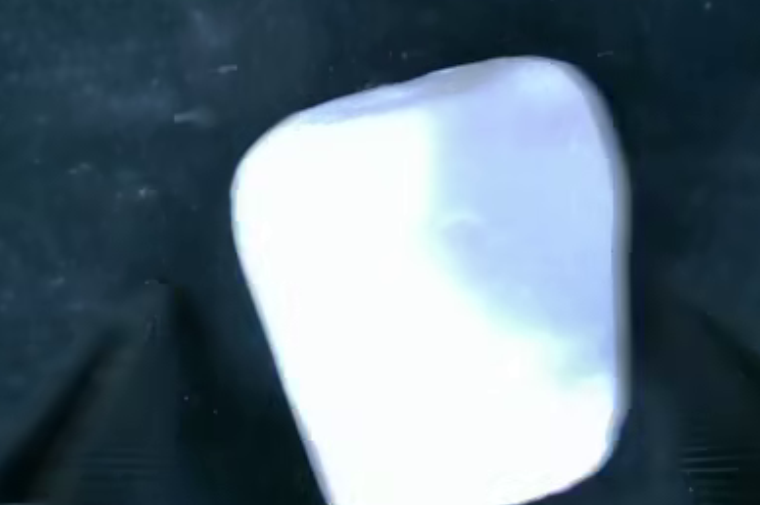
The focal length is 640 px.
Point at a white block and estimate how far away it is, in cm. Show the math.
Position in the image: (433, 292)
Edge pixels: (270, 345), (627, 246)
Span in the image = sqrt((627 - 270)^2 + (345 - 246)^2) = 370 px
Physical span ≈ 6.3 cm
Distance = focal length * physical span / span in the image = 640 * 6.3 / 370 = 10.9 cm
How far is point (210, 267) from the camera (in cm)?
11.7
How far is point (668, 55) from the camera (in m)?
0.106
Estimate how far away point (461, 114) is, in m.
0.092
